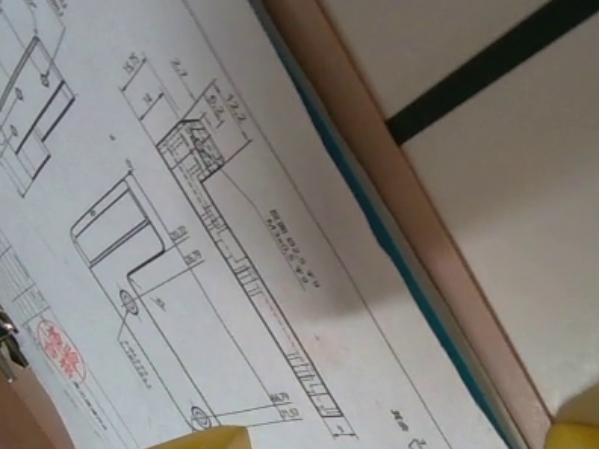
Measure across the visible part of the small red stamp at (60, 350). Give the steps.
Actual size ~ 2.5 cm
Opposite edges: (38, 323), (84, 380)
Size in pixels = sqrt((84 - 38)**2 + (380 - 323)**2) = 73 px
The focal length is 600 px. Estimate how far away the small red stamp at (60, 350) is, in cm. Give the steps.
Depth = focal length * actual size / size in pixels = 600 * 2.5 / 73 = 20.5 cm
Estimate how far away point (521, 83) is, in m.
0.069
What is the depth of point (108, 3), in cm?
10.7
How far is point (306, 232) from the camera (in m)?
0.101
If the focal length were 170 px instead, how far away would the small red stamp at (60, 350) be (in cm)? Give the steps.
Depth = focal length * actual size / size in pixels = 170 * 2.5 / 73 = 5.8 cm
